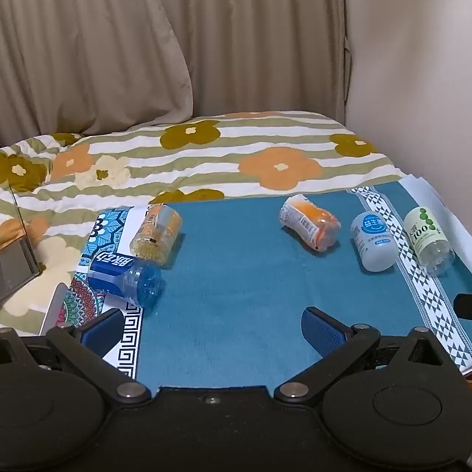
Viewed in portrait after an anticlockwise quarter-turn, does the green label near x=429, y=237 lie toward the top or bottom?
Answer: Top
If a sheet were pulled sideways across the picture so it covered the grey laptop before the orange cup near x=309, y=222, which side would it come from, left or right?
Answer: Left
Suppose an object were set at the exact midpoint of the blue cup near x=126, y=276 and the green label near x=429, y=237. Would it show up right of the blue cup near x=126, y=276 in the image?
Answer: Yes
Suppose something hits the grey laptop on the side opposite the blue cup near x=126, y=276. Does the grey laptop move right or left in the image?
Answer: Right
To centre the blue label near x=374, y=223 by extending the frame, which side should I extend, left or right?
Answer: Right
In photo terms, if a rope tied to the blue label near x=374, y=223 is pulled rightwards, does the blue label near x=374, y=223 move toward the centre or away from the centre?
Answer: Away from the centre
